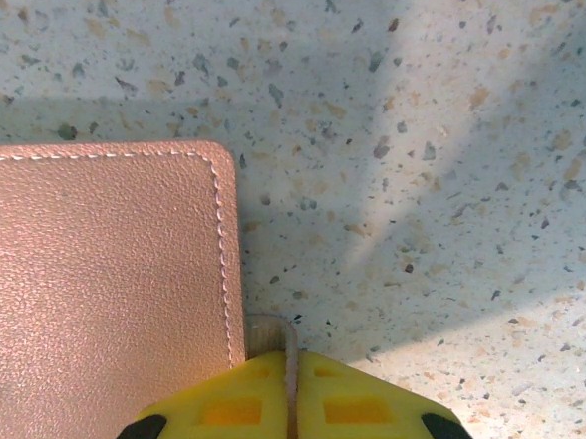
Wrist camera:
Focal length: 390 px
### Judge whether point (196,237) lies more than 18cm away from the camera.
No.

